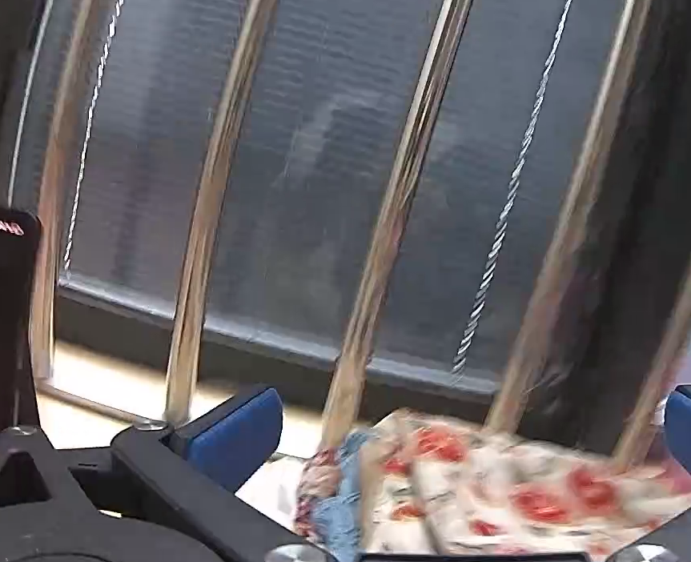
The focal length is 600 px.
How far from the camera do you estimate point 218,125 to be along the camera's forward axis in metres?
0.430

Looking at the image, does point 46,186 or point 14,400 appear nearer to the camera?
point 14,400

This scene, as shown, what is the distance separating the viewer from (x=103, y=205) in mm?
505

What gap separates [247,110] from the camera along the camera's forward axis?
1.426 ft

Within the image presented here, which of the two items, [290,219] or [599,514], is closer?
[599,514]

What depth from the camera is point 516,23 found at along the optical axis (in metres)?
0.451

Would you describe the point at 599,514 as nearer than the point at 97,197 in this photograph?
Yes

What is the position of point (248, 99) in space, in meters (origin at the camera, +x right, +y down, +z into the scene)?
(-0.076, -0.133, 0.430)

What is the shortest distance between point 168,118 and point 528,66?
0.305 m

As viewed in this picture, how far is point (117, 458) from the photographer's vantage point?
0.089 metres

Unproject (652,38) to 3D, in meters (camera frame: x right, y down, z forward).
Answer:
(0.263, -0.214, 0.444)

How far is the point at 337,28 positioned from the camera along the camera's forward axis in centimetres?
43.9

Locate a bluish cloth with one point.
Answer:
(350,475)

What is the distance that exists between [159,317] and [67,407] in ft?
0.387

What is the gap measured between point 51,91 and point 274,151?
8.80 inches

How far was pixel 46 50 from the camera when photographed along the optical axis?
1.544 ft

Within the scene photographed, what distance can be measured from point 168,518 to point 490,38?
0.465m

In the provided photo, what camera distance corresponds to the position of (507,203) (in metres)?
0.491
